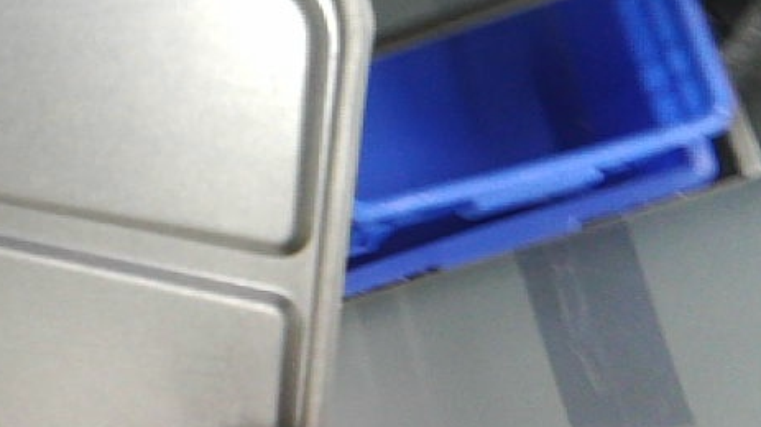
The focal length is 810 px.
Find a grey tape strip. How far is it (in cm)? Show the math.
Pixel: (590, 294)
Endpoints: (549, 357), (659, 320)
Apparent size = √((659 − 549)² + (357 − 320)²) = 116 px
Actual size ≈ 13.3 cm
Depth = focal length × actual size / apparent size = 810 × 13.3 / 116 = 92.9 cm
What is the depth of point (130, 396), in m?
0.140
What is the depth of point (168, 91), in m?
0.124
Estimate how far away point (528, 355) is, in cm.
100.3
